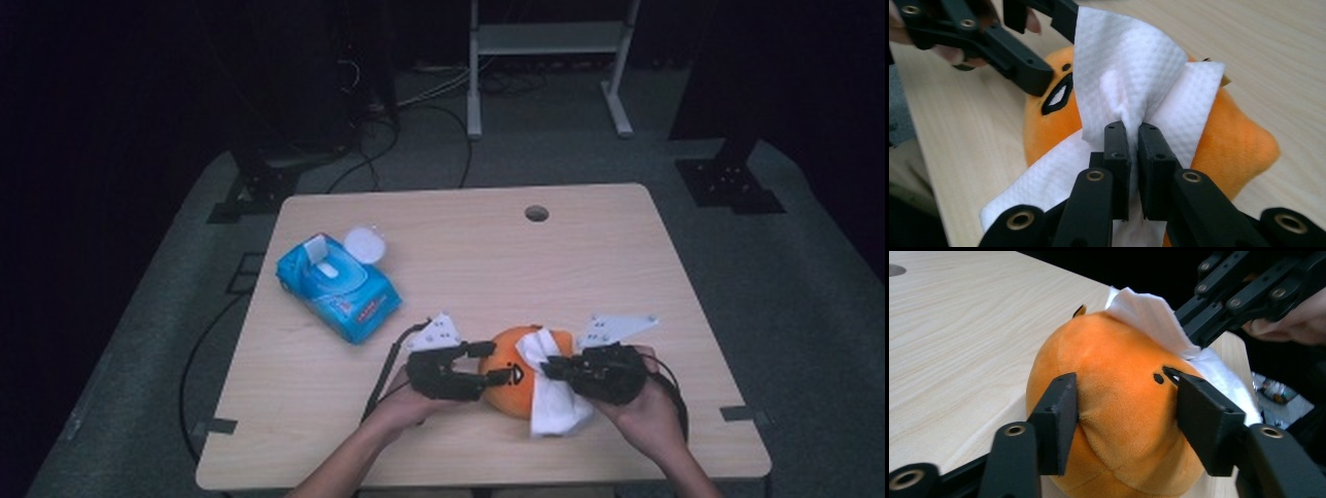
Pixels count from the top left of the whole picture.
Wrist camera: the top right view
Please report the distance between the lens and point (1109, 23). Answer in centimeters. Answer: approx. 10.9 cm
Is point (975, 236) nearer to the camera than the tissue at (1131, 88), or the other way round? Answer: the tissue at (1131, 88)
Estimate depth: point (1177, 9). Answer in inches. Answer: approx. 11.6 in
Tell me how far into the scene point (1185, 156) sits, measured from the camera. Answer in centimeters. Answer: approx. 10.0 cm
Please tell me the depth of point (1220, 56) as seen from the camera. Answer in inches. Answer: approx. 9.6 in
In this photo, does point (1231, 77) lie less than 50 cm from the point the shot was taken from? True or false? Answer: true
